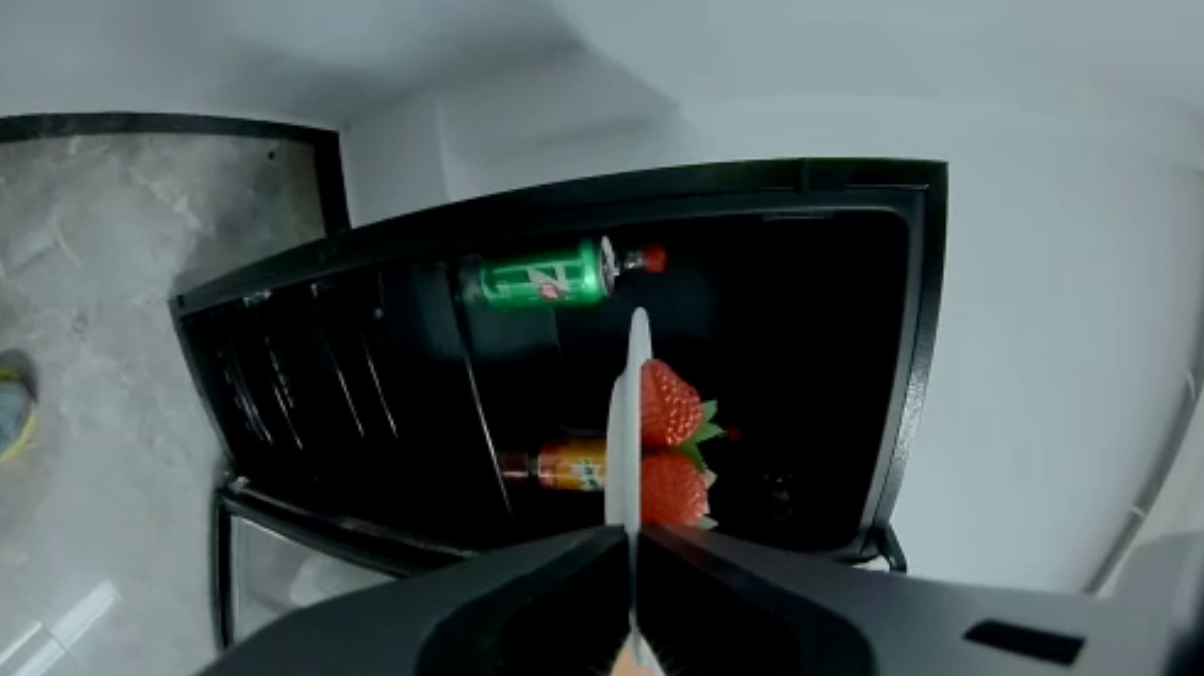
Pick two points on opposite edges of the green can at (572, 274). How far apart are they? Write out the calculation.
Physical span ≈ 18.0 cm
Endpoints: (481, 293), (664, 256)
Span in the image = √((664 − 481)² + (293 − 256)²) = 187 px
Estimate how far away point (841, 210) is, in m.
0.213
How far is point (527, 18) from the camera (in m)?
0.444
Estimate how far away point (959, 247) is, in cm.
53.9
